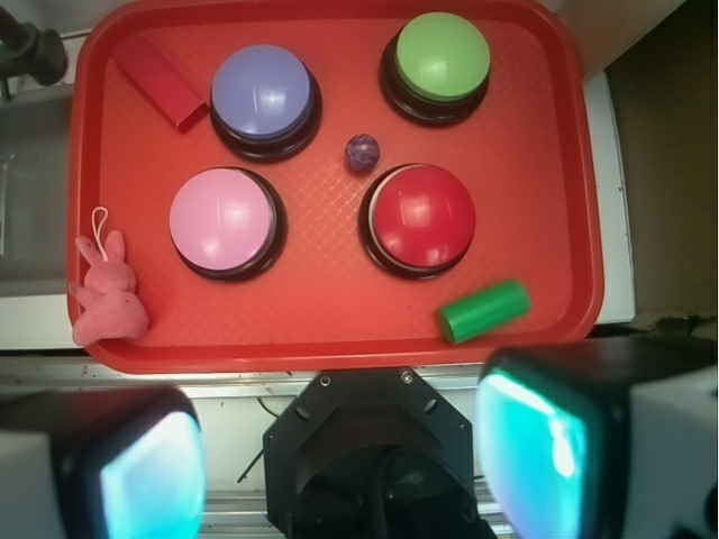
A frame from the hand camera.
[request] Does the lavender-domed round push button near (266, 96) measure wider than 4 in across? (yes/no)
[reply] No
